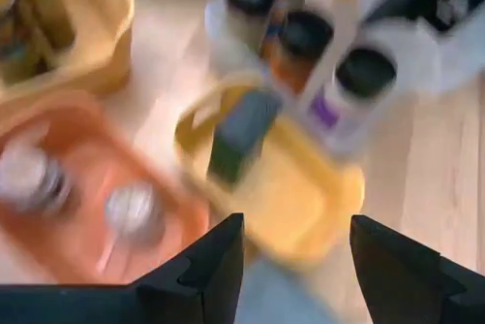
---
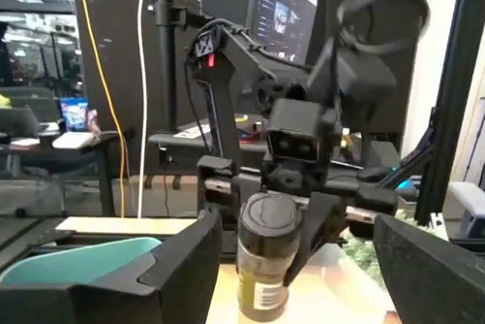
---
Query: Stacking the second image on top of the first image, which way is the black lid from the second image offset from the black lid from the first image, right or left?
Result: left
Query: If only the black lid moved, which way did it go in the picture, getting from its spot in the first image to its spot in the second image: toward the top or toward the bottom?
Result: toward the bottom
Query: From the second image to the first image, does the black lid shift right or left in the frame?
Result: right
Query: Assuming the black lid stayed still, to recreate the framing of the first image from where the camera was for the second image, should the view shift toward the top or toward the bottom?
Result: toward the bottom
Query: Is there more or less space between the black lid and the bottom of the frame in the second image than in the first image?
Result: less
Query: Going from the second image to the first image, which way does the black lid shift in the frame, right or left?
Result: right
